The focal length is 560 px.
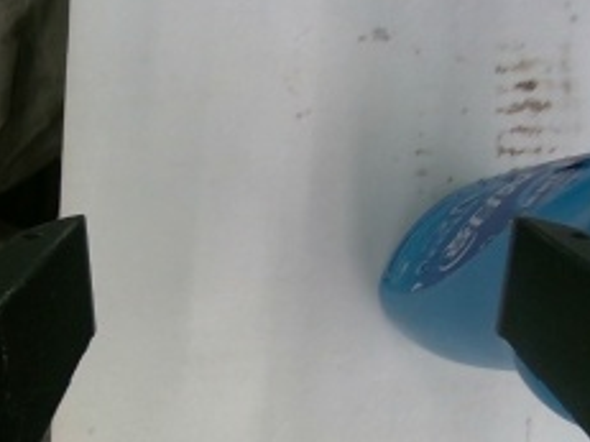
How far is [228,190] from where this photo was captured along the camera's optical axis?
0.917ft

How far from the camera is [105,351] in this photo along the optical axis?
0.882 ft

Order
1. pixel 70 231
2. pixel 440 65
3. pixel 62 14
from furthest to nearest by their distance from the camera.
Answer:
pixel 62 14, pixel 440 65, pixel 70 231

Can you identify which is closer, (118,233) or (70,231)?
(70,231)

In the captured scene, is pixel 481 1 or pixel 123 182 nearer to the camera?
pixel 123 182

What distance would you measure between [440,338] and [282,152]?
11.8cm

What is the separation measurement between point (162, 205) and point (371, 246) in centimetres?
10.7

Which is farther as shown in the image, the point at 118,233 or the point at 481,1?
the point at 481,1

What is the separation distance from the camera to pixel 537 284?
96 millimetres

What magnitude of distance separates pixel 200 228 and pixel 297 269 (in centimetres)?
5.3

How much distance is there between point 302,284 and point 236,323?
38 mm

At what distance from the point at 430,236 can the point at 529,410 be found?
11.1 centimetres

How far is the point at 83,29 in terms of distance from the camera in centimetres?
27.8

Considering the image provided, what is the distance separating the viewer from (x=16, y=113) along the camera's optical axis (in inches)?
16.47

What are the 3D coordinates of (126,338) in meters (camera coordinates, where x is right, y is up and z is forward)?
(-0.084, -0.058, 0.270)

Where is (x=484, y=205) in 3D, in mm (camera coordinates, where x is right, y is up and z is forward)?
(72, 6, 220)

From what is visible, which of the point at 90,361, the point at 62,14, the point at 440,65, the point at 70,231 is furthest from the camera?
the point at 62,14

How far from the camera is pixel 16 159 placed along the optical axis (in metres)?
0.442

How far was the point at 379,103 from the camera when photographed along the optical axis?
290mm

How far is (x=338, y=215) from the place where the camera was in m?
0.284

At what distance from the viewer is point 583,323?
8.6 centimetres

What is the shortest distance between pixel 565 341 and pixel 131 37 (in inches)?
10.05

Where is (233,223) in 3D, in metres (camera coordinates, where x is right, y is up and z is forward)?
(-0.031, -0.001, 0.279)
